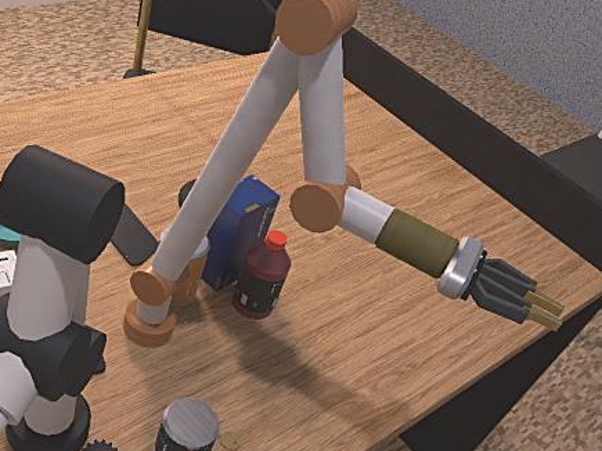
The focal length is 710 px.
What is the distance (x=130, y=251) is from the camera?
1.122 meters

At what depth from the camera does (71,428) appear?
82.3 cm

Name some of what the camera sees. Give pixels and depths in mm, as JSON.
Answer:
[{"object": "can", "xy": [183, 446], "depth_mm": 763}, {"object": "bottle", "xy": [262, 277], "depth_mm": 1047}]

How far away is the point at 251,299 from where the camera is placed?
107.7 centimetres

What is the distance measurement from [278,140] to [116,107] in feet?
1.112

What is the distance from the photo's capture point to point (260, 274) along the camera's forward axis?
41.12 inches

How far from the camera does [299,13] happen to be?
2.173ft

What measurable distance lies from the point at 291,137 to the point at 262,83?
2.654 feet

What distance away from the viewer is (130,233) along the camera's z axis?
1.153 meters

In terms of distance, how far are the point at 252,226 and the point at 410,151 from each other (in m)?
0.654

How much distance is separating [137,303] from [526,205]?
0.901m

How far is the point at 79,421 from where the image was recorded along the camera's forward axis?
2.735 ft

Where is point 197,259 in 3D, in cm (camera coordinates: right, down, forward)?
(-14.9, 4.8, 101.5)

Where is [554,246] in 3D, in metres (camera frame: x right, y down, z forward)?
(0.500, 0.046, 1.505)

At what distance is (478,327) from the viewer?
1.249 meters
